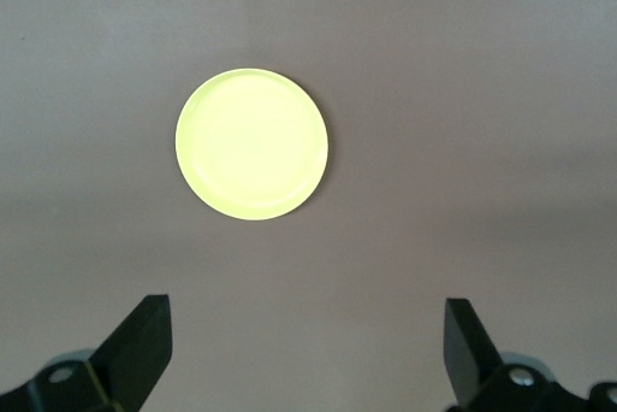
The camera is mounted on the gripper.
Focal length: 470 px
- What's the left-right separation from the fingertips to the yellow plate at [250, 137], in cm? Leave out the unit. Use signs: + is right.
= -9.8
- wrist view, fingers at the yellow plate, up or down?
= up
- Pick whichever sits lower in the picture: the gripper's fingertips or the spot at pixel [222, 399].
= the spot at pixel [222, 399]
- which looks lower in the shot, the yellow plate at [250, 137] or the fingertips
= the fingertips
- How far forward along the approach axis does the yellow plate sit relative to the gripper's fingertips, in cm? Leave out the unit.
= 40.7
